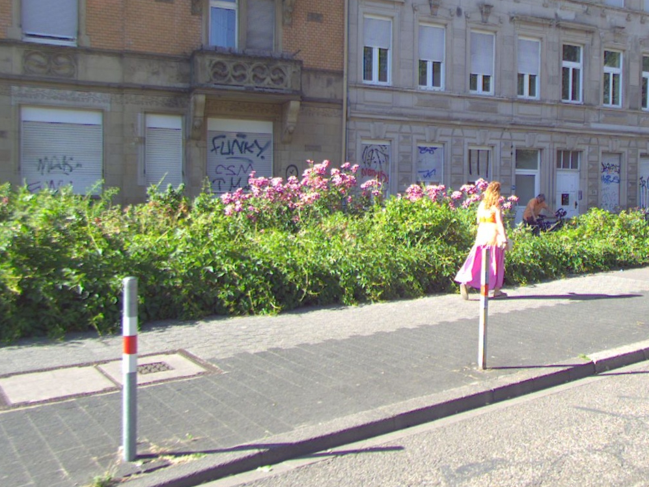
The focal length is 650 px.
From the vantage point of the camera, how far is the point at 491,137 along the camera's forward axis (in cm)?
2039

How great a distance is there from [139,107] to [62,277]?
418 inches

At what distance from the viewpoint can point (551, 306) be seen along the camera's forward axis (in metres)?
8.38

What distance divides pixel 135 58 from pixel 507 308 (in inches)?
488

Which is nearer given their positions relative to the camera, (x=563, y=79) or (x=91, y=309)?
(x=91, y=309)

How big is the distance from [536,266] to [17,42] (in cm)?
1312

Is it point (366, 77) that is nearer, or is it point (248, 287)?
point (248, 287)

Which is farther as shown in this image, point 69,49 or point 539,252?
point 69,49

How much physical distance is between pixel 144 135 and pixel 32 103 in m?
2.61

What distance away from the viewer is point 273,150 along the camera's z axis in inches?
720

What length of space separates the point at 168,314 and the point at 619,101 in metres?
20.2

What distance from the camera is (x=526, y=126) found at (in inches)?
816

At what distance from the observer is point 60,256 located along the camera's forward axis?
744 centimetres

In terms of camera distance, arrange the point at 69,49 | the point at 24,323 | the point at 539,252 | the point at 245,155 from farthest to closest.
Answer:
the point at 245,155, the point at 69,49, the point at 539,252, the point at 24,323

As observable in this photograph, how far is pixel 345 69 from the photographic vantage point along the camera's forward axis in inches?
726

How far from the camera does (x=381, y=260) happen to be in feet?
31.1

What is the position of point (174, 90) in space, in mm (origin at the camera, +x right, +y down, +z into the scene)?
(-3852, -3860, 17173)

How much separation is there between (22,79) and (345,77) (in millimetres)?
8173

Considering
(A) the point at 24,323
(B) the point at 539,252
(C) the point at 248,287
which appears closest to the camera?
(A) the point at 24,323

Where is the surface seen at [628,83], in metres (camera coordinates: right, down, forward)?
(10.98, -5.52, 22.01)

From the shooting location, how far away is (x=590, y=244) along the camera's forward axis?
12874 millimetres

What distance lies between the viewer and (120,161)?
56.0 ft

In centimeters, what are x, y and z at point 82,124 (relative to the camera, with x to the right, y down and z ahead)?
(-605, -293, 1695)
